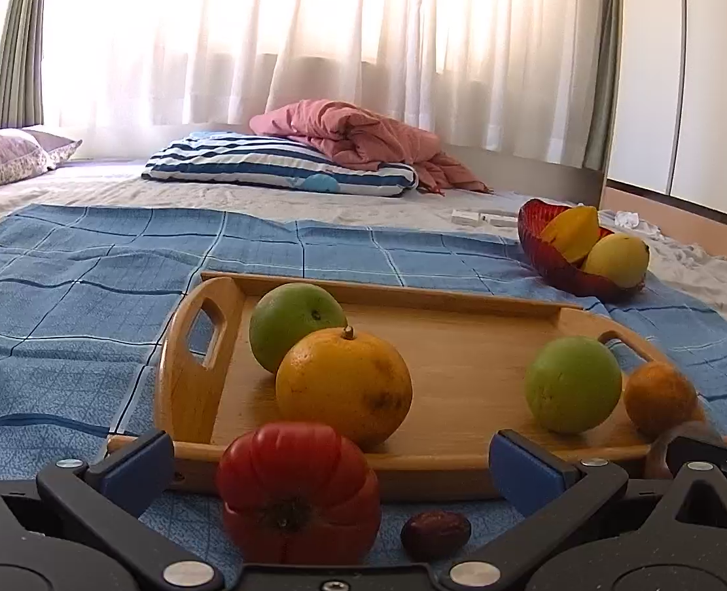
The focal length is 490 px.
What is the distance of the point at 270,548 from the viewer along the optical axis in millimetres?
157

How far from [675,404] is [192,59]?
1715 millimetres

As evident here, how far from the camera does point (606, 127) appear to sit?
5.753ft

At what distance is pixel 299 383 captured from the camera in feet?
0.718

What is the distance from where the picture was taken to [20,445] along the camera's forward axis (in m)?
0.195

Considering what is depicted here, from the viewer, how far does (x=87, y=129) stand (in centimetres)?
148.5

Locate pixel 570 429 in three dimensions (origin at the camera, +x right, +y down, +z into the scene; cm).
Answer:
(12.3, 7.7, 26.3)

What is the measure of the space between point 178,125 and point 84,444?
1596 mm

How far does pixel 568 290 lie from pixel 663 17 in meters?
1.425

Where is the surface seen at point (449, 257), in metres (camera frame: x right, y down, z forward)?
(0.120, -0.053, 0.671)

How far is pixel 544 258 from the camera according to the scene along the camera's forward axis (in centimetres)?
62.4

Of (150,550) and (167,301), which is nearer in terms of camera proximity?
(150,550)

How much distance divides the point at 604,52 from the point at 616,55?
0.083m

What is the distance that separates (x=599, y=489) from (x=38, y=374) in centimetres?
30.3

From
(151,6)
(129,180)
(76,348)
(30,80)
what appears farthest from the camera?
(151,6)

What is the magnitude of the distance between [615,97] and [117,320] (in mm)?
1928

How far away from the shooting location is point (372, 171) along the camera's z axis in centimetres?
120.2

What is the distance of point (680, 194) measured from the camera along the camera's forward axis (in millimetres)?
1326

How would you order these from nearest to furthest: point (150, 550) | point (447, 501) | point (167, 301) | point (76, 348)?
point (150, 550) < point (447, 501) < point (76, 348) < point (167, 301)

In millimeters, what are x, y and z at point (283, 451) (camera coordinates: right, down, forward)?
(-27, 53, 159)

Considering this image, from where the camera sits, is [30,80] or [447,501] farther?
[30,80]

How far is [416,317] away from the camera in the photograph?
0.425 meters

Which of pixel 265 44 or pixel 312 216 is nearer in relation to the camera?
pixel 312 216
